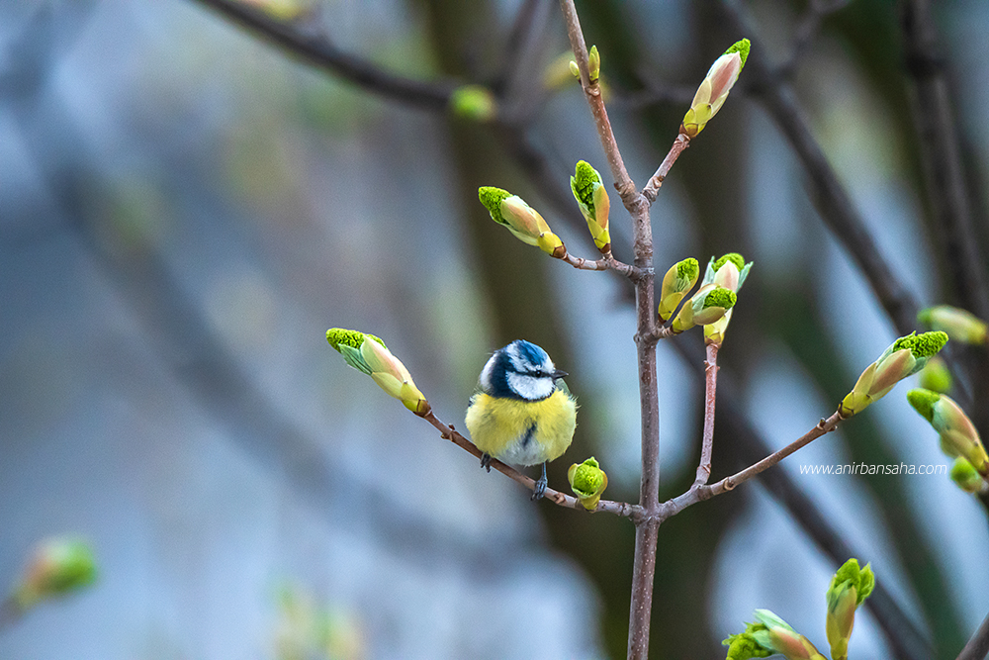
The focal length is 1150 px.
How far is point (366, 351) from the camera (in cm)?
52.6
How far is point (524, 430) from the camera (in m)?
0.765
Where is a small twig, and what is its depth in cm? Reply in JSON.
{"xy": [529, 482], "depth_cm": 53.0}
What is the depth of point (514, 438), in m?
0.758
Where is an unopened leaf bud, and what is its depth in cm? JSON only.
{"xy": [892, 369], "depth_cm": 50.9}
